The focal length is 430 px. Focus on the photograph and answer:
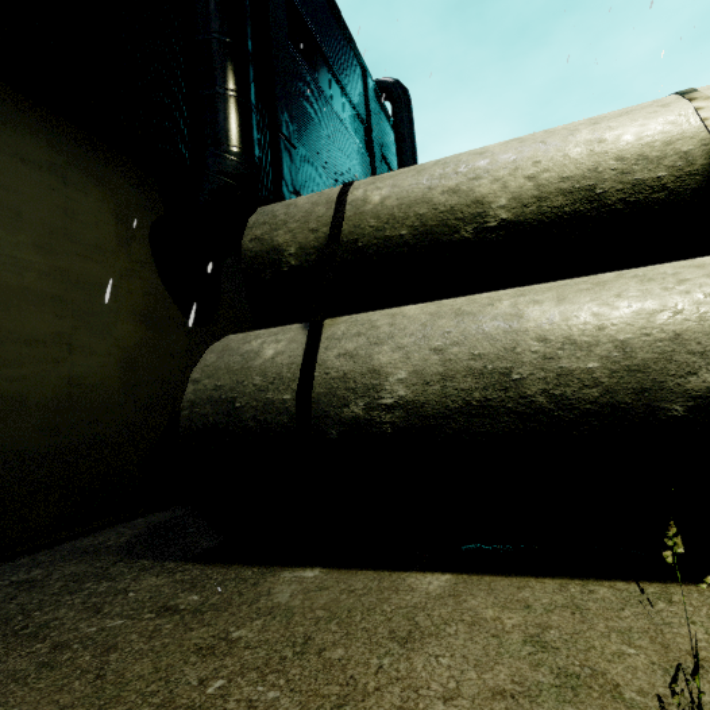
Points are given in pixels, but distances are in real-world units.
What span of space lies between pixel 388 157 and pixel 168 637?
2197 cm

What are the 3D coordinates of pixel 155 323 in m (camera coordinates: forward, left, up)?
(6.28, 2.84, 0.45)

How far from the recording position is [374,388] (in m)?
3.03

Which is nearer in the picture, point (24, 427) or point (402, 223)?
point (402, 223)

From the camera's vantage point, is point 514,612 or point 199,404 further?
point 199,404

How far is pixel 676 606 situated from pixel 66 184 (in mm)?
6802

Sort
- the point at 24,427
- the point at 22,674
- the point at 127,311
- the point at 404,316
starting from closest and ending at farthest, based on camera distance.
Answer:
the point at 22,674
the point at 404,316
the point at 24,427
the point at 127,311

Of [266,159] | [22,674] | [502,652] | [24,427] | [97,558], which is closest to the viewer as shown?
[502,652]

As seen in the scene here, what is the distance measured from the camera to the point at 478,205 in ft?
12.6

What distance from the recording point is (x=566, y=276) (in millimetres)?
3718

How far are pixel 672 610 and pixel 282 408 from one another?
2.57 metres

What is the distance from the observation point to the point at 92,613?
2674 mm

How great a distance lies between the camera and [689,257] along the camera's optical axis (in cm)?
341

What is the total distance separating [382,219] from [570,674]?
365 cm

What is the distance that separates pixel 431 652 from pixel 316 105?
14344 millimetres

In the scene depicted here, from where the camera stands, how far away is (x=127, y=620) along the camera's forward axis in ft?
8.31

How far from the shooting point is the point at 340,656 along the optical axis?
76.2 inches

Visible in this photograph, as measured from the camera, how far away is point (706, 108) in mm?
3354

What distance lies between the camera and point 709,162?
3.23 meters

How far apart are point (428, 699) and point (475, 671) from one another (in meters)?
0.26

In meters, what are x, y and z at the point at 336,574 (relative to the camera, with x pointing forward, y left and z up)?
(2.90, 0.12, -1.49)

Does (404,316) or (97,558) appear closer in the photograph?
(404,316)

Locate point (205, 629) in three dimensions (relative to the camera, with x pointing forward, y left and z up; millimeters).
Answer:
(2320, 802, -1483)
